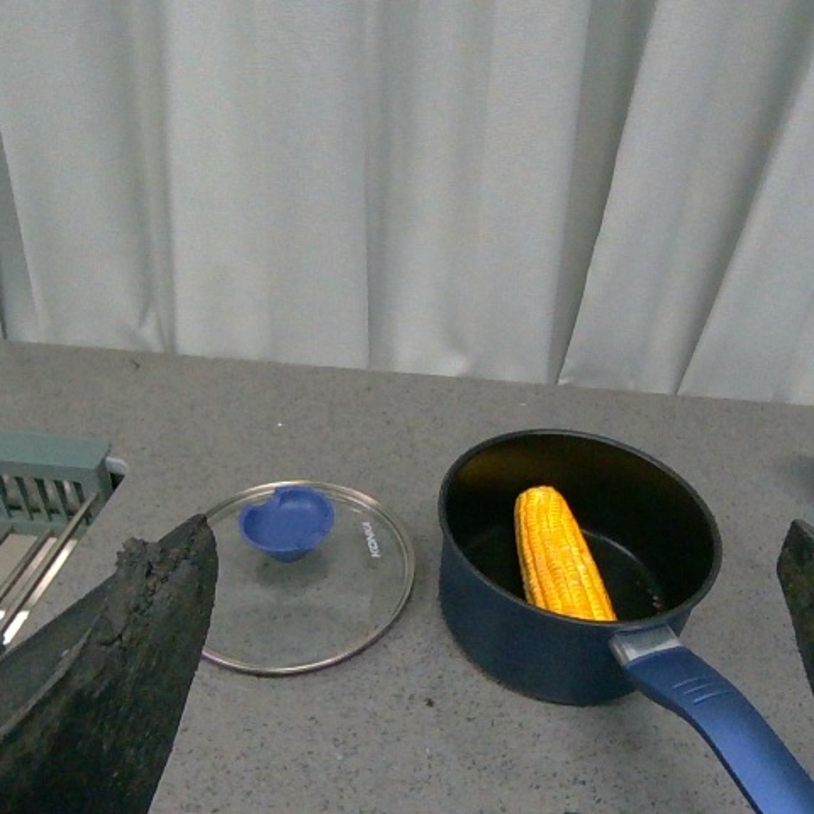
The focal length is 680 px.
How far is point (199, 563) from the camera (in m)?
0.090
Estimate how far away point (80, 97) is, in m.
0.579
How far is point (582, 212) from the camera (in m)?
0.622
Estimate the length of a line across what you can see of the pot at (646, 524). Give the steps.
Actual size ≈ 13.6 cm
Edges: (611, 699), (707, 506)
Apparent size = √((707 − 611)² + (699 − 506)²) = 216 px
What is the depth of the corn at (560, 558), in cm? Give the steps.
Actual size ≈ 4.3 cm
Edges: (522, 574), (587, 548)
Apparent size = √((587 − 522)² + (574 − 548)²) = 70 px
Depth = focal length × actual size / apparent size = 680 × 4.3 / 70 = 41.8 cm
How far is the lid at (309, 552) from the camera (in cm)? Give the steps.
Actual size ≈ 12.5 cm
Edges: (305, 670), (312, 482)
Apparent size = √((312 − 305)² + (670 − 482)²) = 188 px
Depth = focal length × actual size / apparent size = 680 × 12.5 / 188 = 45.2 cm
